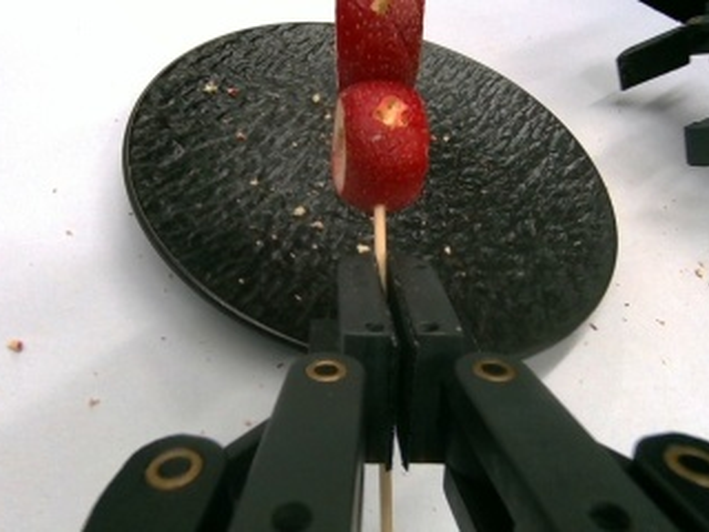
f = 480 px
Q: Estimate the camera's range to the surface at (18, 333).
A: 14.9cm
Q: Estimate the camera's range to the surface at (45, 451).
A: 13.1cm
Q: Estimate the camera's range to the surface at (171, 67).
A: 21.1cm
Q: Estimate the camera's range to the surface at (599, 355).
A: 19.3cm
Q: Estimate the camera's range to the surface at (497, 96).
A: 26.0cm
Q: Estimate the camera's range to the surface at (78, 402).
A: 14.1cm
